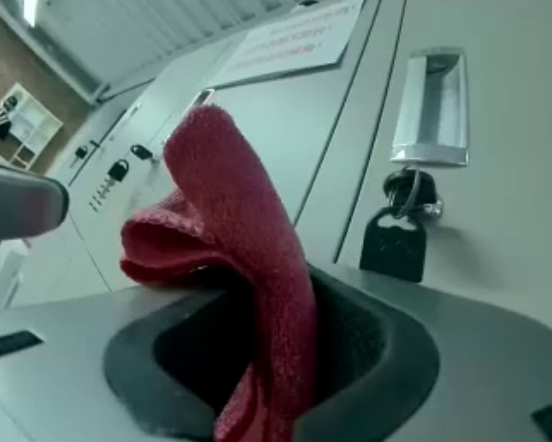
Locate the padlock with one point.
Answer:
(393, 244)

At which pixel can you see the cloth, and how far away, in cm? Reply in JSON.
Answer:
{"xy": [242, 225], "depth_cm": 7.9}

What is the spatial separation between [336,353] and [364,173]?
9.9 centimetres

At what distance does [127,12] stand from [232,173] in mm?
2990

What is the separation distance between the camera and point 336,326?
8.6 cm

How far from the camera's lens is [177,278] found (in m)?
0.091

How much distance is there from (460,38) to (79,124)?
5.440 metres

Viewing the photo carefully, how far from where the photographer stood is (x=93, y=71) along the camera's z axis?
11.294 feet

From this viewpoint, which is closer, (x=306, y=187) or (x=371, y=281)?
(x=371, y=281)

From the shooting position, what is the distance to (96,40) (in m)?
2.473

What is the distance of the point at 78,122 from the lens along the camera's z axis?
12.423 ft

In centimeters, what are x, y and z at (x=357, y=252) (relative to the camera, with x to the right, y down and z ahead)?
(4.1, 1.7, 13.2)

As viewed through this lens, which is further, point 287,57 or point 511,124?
point 287,57

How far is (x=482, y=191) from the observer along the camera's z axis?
10.7 centimetres

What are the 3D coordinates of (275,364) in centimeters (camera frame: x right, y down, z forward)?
(0.0, 5.1, 9.3)

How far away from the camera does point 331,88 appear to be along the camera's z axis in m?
0.191

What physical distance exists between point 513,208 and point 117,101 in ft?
15.272

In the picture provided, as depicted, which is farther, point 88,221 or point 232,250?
point 88,221

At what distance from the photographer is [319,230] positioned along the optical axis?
5.85 inches
